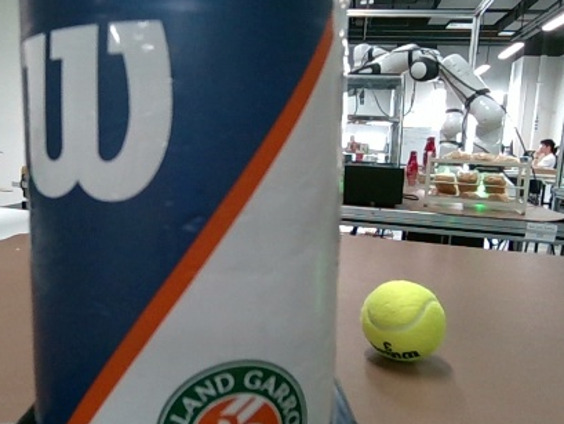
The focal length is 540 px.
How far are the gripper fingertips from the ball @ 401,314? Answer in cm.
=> About 30.8 cm.
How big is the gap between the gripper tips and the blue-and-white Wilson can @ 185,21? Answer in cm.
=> About 12.2 cm.
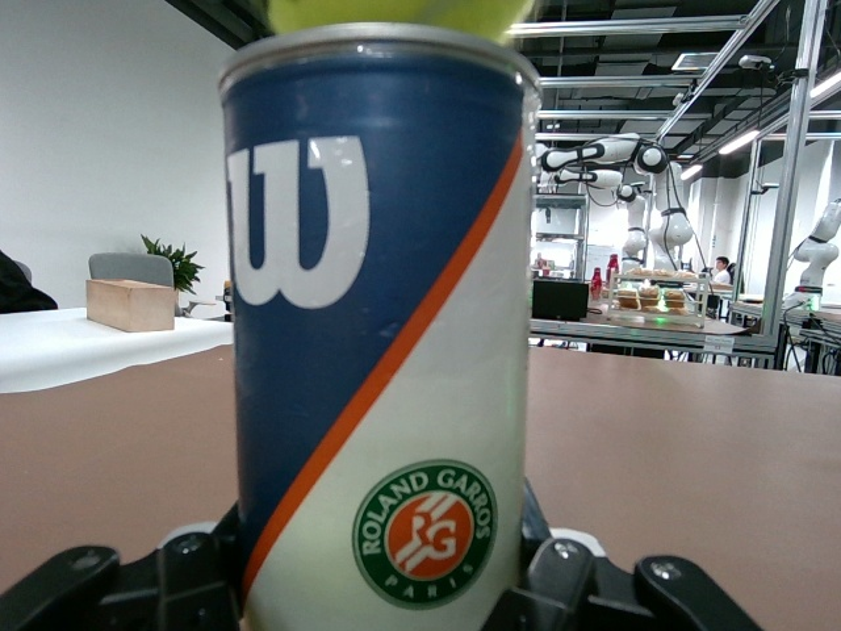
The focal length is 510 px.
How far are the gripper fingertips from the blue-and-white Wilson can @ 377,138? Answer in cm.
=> About 12.4 cm.
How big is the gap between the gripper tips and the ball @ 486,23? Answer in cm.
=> About 13.9 cm.
